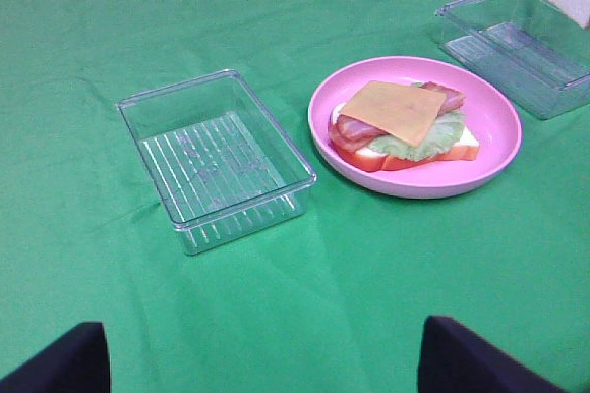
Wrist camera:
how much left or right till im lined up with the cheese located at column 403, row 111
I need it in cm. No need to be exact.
right 15 cm

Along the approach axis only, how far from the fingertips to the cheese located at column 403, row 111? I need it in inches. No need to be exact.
16 in

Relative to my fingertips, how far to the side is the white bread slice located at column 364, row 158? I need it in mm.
right 105 mm

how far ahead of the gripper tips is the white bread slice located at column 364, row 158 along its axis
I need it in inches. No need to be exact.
15 in

